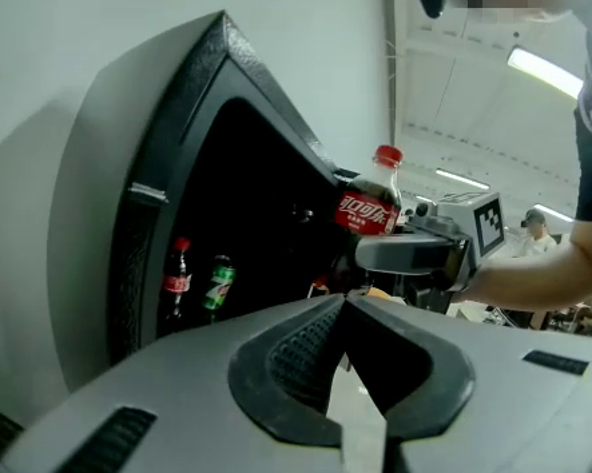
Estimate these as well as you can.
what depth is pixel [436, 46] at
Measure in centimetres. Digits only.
95.6

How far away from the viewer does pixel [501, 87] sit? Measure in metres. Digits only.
0.996

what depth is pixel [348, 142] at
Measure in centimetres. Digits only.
142.1

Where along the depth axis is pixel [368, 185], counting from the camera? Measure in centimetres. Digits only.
15.4

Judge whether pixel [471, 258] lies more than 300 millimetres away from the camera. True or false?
False

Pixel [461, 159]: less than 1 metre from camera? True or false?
False

